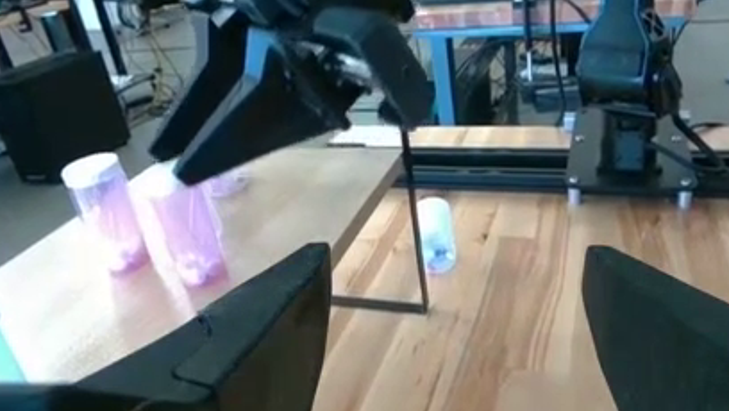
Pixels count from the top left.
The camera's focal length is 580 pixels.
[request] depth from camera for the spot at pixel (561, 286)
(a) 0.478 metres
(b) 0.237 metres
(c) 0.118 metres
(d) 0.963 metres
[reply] a
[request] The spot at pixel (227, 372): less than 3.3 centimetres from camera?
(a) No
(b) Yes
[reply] a
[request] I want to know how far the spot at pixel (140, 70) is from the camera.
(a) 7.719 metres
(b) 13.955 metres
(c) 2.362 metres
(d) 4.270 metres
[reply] d
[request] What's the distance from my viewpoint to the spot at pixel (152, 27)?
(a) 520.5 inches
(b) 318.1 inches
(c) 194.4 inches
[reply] c
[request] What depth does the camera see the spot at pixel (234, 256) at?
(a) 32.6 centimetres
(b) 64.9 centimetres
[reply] a
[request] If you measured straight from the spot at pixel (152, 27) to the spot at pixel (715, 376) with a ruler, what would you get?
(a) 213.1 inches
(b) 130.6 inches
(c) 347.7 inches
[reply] a
